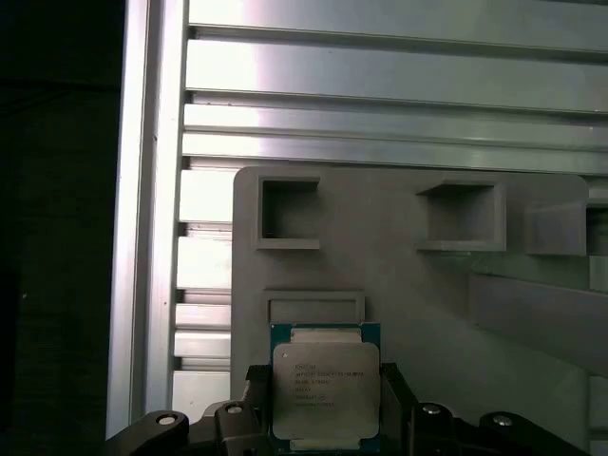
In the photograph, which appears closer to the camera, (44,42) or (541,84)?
(541,84)

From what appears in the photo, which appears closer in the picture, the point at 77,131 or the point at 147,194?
the point at 147,194

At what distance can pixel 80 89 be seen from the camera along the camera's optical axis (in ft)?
3.395

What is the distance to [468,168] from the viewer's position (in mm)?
234

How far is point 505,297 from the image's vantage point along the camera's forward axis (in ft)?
0.629

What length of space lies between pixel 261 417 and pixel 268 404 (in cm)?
2.1

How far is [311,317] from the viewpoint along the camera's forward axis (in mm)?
210

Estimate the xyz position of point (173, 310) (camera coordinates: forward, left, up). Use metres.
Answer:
(0.224, 0.077, -0.047)

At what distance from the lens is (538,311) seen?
167 mm

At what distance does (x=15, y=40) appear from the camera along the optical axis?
101.7 centimetres

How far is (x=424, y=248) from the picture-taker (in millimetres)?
212

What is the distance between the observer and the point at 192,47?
0.227 meters

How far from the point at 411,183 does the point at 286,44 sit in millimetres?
115

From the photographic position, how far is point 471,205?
0.209 metres

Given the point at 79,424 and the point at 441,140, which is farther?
the point at 79,424

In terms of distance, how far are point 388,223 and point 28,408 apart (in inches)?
47.93

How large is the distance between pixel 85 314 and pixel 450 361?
1.063 metres

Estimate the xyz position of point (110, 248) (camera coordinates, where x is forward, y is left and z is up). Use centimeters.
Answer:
(103.6, 52.9, -4.5)

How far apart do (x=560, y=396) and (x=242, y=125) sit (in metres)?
0.254

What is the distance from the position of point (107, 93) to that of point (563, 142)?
1116mm

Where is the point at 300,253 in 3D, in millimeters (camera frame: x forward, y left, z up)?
(221, 1, -12)
